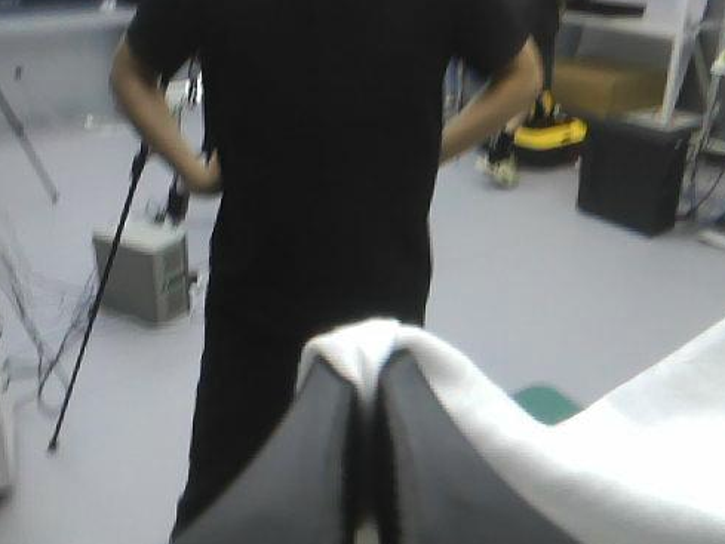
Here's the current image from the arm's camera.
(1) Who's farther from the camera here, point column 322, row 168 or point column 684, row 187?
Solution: Point column 684, row 187 is farther.
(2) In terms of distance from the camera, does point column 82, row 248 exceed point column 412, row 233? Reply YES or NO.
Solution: YES.
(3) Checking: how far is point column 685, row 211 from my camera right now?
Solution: The depth is 3.85 m.
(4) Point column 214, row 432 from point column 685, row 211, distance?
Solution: About 3.16 m, straight-line.
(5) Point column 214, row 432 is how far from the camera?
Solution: It's roughly 1.46 m from the lens.
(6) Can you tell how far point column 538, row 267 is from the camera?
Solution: Maybe 3.27 m.
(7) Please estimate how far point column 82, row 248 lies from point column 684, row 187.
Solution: ~3.14 m
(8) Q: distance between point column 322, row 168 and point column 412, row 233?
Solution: It's about 0.21 m.
